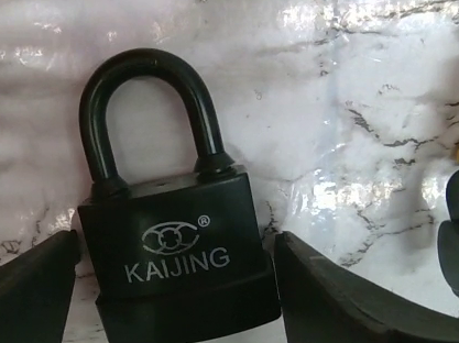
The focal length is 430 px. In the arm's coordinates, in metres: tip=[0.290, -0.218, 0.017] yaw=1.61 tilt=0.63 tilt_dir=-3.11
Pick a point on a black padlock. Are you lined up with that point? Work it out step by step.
Black padlock: pixel (184, 268)
Going straight down, the gripper lands at: (175, 243)
Error right in the image ≈ 0.004 m
Error up in the image ≈ -0.001 m
Image right, in the arm's axes = (cos(yaw), sin(yaw)) = (cos(1.61), sin(1.61)) = (-0.039, 0.999)
Image up, in the arm's axes = (-sin(yaw), cos(yaw)) = (-0.999, -0.039)
Move = error right × image right + error up × image up = 0.004 × (-0.039, 0.999) + (-0.001) × (-0.999, -0.039) = (0.001, 0.004) m
New position = tip + move = (0.290, -0.218) + (0.001, 0.004) = (0.291, -0.214) m
Distance to move = √(0.001² + 0.004²) = 0.004 m
Lined up (within 0.02 m)? 0.004 < 0.02, so yes
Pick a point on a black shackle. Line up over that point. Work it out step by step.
Black shackle: pixel (128, 65)
Going straight down, the gripper lands at: (175, 243)
Error right in the image ≈ -0.013 m
Error up in the image ≈ 0.059 m
Image right, in the arm's axes = (cos(yaw), sin(yaw)) = (cos(1.61), sin(1.61)) = (-0.039, 0.999)
Image up, in the arm's axes = (-sin(yaw), cos(yaw)) = (-0.999, -0.039)
Move = error right × image right + error up × image up = -0.013 × (-0.039, 0.999) + 0.059 × (-0.999, -0.039) = (-0.058, -0.015) m
New position = tip + move = (0.290, -0.218) + (-0.058, -0.015) = (0.232, -0.233) m
Distance to move = √((-0.058)² + (-0.015)²) = 0.060 m
Lined up already (within 0.02 m)? 0.060 ≥ 0.02, so no
